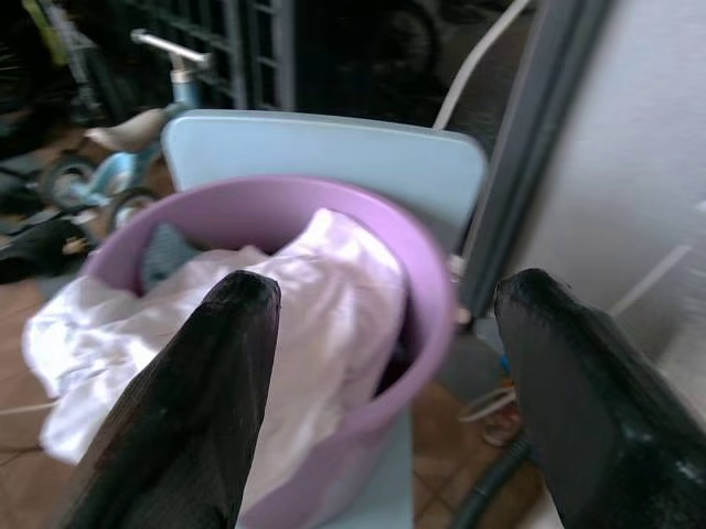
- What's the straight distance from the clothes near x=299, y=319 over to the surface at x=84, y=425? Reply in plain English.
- The clothes near x=299, y=319 and the surface at x=84, y=425 sit about 15.4 centimeters from each other.
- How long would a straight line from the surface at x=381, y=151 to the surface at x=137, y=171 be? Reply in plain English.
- The distance from the surface at x=381, y=151 to the surface at x=137, y=171 is 98.0 centimeters.
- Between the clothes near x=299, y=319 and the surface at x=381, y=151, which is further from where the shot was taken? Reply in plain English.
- Of the pair the surface at x=381, y=151 and the clothes near x=299, y=319, the one farther out is the surface at x=381, y=151.
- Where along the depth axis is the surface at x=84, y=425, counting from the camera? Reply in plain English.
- The estimated depth of the surface at x=84, y=425 from the camera is 25.0 centimeters.
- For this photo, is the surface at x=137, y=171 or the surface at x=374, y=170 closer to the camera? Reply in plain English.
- Measured from the camera, the closer of the surface at x=137, y=171 and the surface at x=374, y=170 is the surface at x=374, y=170.
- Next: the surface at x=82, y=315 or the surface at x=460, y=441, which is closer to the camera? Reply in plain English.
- Comparing the surface at x=82, y=315 with the surface at x=460, y=441, the nearer to the camera is the surface at x=82, y=315.
